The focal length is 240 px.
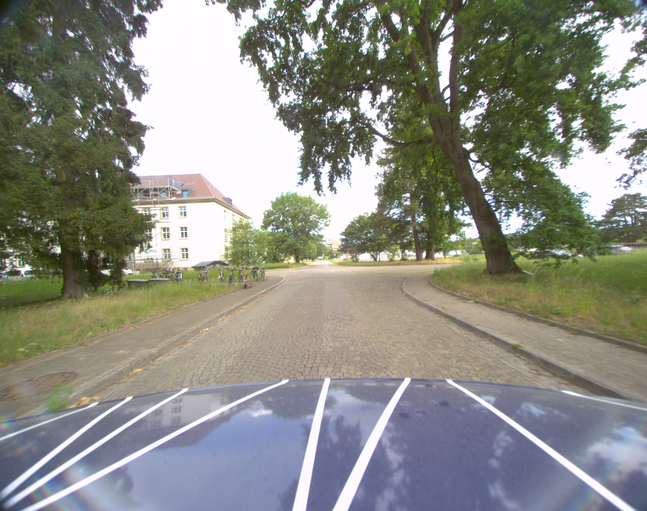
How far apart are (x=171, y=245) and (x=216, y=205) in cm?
987

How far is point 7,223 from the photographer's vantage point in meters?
6.25

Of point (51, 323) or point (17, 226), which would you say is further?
point (17, 226)

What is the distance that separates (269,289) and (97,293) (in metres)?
7.97

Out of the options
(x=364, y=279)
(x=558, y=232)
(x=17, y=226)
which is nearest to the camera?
(x=17, y=226)

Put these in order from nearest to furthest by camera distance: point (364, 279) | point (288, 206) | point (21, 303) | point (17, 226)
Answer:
1. point (17, 226)
2. point (21, 303)
3. point (364, 279)
4. point (288, 206)

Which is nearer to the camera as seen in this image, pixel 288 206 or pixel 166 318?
pixel 166 318

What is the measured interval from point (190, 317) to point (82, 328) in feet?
7.79

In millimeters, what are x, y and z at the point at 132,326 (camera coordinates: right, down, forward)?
(-4899, 1828, 6156)

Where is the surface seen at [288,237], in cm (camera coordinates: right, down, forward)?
(-783, -403, 5310)

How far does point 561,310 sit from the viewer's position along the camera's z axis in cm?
545

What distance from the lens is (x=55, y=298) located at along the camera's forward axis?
11389 mm

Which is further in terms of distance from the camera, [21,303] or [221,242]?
[221,242]

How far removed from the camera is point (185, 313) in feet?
26.3

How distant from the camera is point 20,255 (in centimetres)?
674

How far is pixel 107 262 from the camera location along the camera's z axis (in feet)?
31.6

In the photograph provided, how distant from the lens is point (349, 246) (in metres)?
50.6

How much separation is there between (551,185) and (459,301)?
23.2 ft

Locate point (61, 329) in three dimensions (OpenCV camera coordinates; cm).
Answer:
(-587, 166, 541)

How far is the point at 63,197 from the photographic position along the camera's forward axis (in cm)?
771

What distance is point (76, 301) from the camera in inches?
393

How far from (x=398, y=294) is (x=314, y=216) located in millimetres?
45762

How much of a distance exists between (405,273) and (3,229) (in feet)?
69.3
